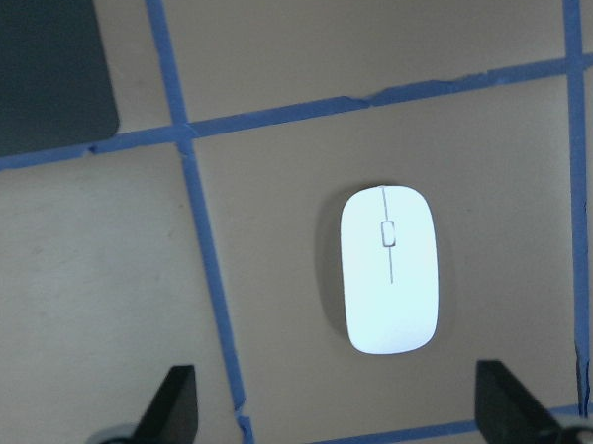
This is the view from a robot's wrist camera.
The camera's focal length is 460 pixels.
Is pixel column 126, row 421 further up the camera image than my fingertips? No.
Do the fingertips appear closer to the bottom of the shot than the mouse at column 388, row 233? Yes.
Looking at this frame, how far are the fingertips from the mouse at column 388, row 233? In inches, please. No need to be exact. Looks like 6 in.
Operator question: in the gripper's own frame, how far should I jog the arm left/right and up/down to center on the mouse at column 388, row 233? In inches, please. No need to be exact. Shift 2 in right and 1 in up.
